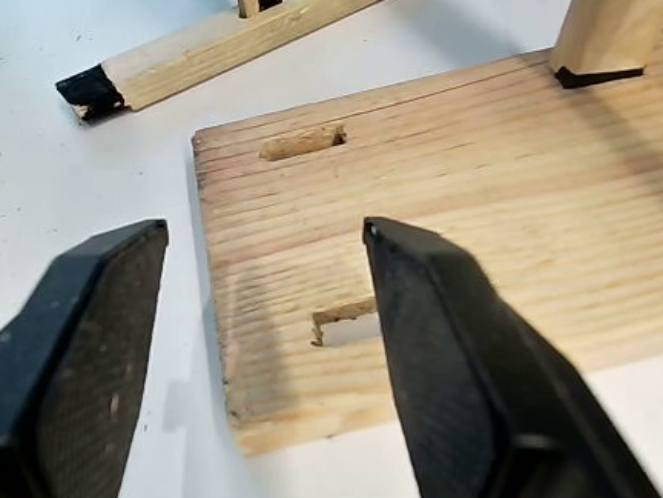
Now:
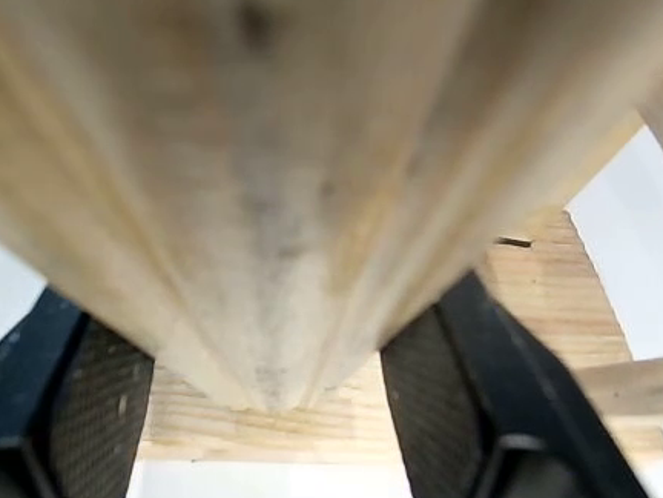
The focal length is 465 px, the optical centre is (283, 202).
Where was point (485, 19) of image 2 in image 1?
out of view
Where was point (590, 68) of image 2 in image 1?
out of view
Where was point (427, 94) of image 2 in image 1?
out of view
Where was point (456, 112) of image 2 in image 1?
out of view
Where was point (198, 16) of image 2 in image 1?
out of view
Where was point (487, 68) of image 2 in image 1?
out of view
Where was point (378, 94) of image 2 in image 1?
out of view
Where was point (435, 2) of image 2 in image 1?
out of view
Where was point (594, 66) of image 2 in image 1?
out of view
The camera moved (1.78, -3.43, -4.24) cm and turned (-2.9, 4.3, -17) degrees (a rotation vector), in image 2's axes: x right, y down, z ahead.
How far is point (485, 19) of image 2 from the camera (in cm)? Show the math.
In image 1: out of view, so can't triangulate
Depth by eye ≈ 3.7 cm
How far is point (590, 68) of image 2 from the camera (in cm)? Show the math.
In image 1: out of view, so can't triangulate
Depth by eye ≈ 4.3 cm
